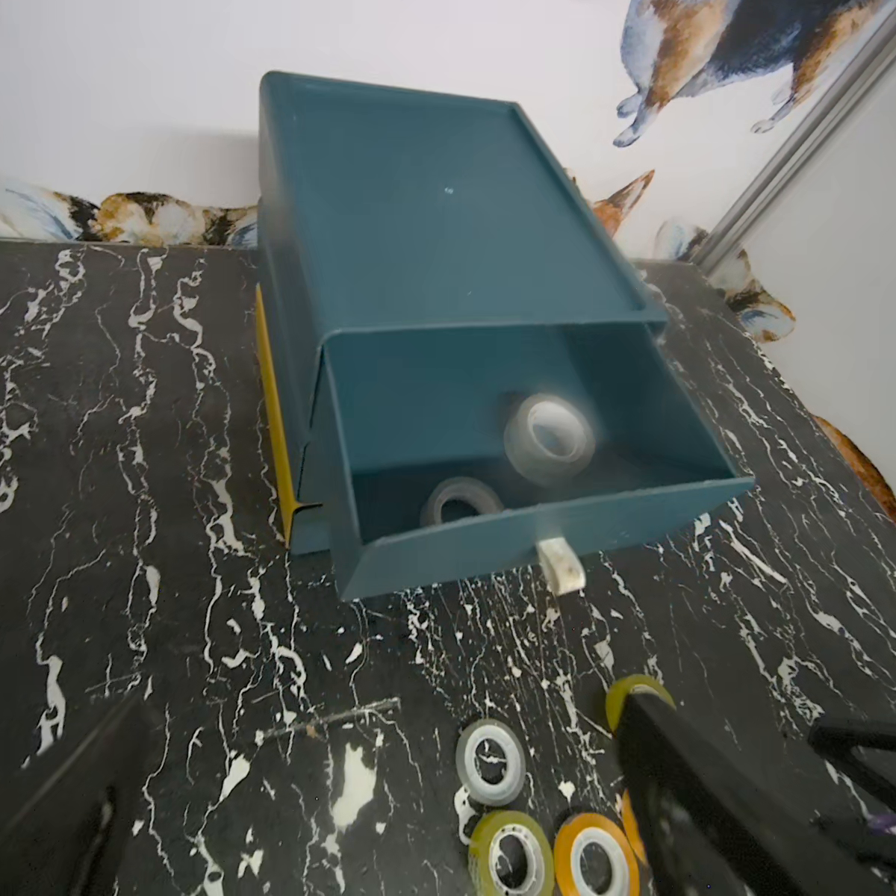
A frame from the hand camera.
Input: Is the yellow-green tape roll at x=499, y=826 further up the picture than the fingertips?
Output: No.
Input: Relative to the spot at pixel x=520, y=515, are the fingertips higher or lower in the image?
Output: Lower.
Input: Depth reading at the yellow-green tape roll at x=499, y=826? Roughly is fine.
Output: 12 in.
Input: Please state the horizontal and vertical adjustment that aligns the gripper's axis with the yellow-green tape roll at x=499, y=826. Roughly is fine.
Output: 3 in right, 10 in down.
